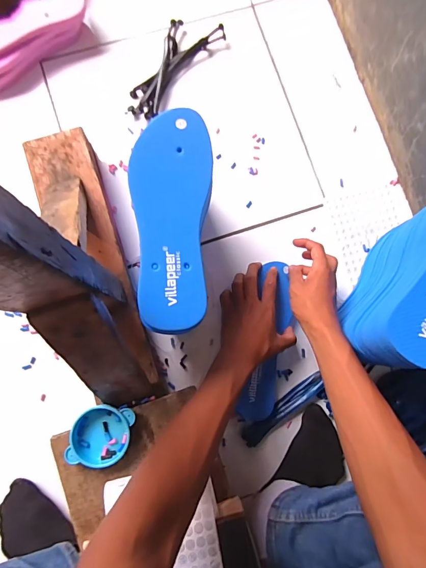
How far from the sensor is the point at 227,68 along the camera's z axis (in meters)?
0.639

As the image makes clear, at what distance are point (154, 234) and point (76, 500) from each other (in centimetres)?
34.7

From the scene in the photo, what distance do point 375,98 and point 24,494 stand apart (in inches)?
33.42

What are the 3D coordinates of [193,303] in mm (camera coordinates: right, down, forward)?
(-21, 20, 375)

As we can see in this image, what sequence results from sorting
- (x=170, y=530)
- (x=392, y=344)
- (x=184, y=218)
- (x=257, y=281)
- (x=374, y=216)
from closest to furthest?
1. (x=170, y=530)
2. (x=392, y=344)
3. (x=184, y=218)
4. (x=257, y=281)
5. (x=374, y=216)

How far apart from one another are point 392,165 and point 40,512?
78.6 centimetres

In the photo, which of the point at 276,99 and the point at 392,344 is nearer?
the point at 392,344

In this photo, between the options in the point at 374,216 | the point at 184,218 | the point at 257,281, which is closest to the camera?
the point at 184,218

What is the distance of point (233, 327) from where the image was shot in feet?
1.673

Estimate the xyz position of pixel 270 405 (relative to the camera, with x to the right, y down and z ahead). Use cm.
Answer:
(8.9, 18.7, 55.0)

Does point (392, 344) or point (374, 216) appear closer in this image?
point (392, 344)

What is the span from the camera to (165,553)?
29.6 cm

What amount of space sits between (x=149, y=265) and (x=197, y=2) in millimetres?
565

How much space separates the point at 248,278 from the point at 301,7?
0.524 metres

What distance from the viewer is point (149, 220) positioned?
38.5cm

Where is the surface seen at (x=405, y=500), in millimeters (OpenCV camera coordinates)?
(163, 183, 302)

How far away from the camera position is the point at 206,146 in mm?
402

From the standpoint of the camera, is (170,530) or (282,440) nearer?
(170,530)

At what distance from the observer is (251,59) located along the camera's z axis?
0.643m

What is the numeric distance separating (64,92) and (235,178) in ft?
1.082

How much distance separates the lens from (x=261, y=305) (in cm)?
52.4

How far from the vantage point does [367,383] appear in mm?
381

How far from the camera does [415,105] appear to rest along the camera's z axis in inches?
21.51
